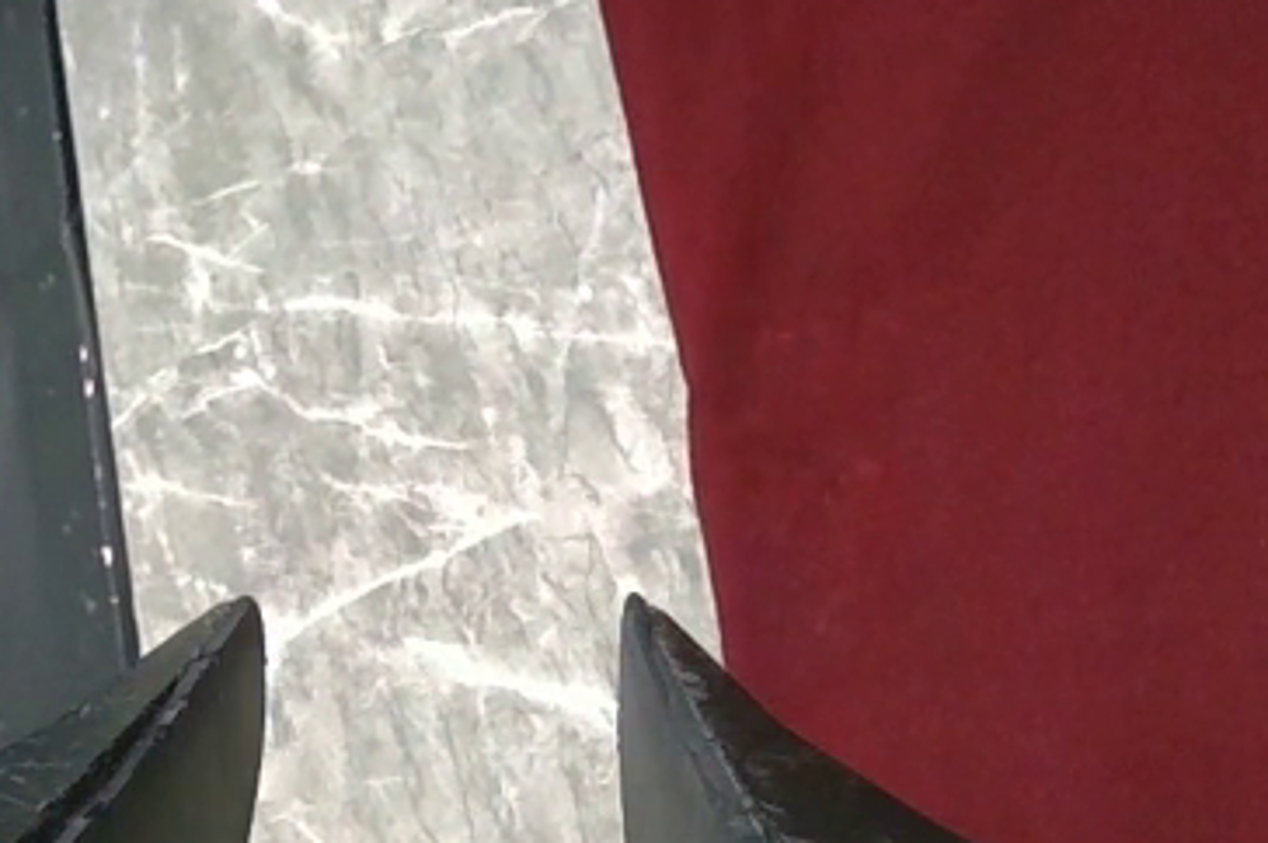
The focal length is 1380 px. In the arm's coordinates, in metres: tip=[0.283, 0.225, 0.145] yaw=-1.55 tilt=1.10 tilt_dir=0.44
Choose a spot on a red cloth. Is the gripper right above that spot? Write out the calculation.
Red cloth: pixel (1088, 5)
Spot straight below the gripper: (905, 614)
Offset right in the picture ≈ 0.035 m
Offset up in the picture ≈ 0.104 m
Picture right, in the arm's axes = (cos(yaw), sin(yaw)) = (cos(-1.55), sin(-1.55)) = (0.021, -1.000)
Picture up, in the arm's axes = (-sin(yaw), cos(yaw)) = (1.000, 0.021)
Move = offset right · picture right + offset up · picture up = 0.035 · (0.021, -1.000) + 0.104 · (1.000, 0.021) = (0.105, -0.033) m
Target = tip + move = (0.283, 0.225) + (0.105, -0.033) = (0.388, 0.192) m
Distance to move = √(0.105² + (-0.033)²) = 0.110 m
Lined up (within 0.02 m)? 0.110 ≥ 0.02, so no
